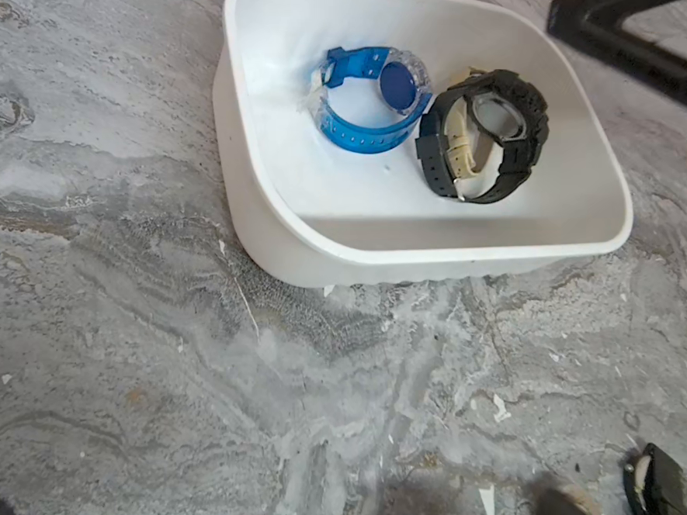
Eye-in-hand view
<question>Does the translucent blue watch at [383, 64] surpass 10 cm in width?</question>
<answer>no</answer>
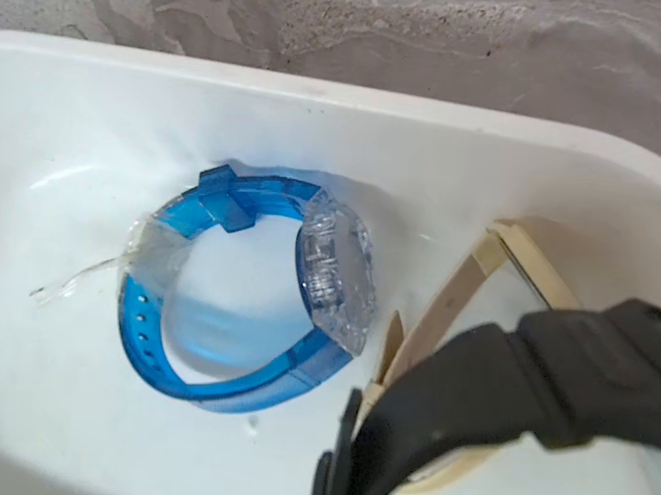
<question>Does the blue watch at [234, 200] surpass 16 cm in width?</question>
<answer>no</answer>
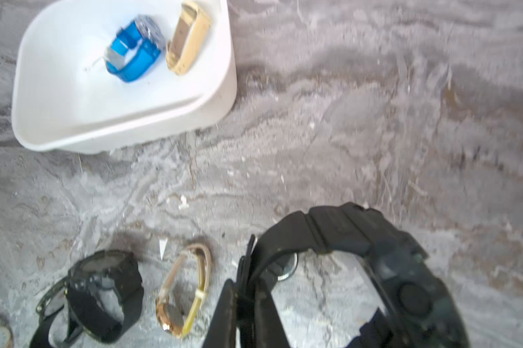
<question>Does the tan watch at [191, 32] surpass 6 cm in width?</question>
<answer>no</answer>
